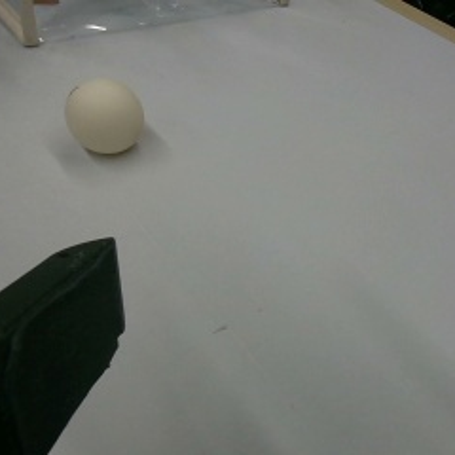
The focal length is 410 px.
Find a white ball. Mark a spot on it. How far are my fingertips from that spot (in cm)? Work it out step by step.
Where the fingertips would meet: at (318, 251), depth ≈ 11.2 cm
White ball: at (103, 105), depth ≈ 20.8 cm
Forward = object depth - fingertip depth = 20.8 - 11.2 = 9.6 cm
Right of the fingertips ≈ -10.1 cm
Down from the fingertips ≈ -6.8 cm
Distance = √(forward² + right² + down²) = √(9.6² + (-10.1)² + (-6.8)²) = 15.5 cm
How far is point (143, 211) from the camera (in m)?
0.207
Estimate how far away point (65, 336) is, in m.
0.066
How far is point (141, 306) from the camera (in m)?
0.171
